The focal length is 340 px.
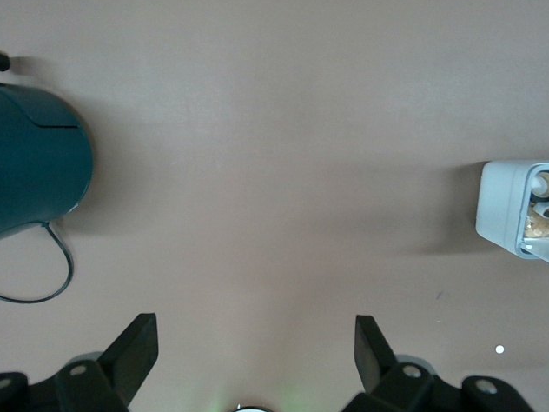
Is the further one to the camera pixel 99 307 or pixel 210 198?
pixel 99 307

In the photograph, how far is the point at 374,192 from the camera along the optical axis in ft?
2.02

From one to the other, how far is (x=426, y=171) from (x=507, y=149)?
15.2cm

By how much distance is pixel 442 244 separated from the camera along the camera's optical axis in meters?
0.64

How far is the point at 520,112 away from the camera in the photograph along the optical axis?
58.8cm

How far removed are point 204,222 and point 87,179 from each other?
0.21 metres

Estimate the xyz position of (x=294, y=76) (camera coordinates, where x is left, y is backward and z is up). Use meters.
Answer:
(-0.033, -0.572, 0.220)

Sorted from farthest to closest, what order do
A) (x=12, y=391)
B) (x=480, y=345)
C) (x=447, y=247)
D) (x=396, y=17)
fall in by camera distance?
(x=480, y=345)
(x=447, y=247)
(x=396, y=17)
(x=12, y=391)

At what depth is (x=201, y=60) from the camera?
565 mm

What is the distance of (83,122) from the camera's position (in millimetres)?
584

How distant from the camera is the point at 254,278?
2.126ft

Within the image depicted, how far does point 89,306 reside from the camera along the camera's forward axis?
658 millimetres

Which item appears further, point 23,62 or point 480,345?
point 480,345

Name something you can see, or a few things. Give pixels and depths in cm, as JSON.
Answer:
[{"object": "large dark teal cylinder", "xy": [36, 171], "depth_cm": 44.2}, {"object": "bin", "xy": [505, 207], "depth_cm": 53.7}]

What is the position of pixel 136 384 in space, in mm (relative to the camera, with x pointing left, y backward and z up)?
(54, -130, -70)

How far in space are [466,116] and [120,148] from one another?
614 mm

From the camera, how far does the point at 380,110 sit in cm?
58.5

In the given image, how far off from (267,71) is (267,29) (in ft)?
0.22
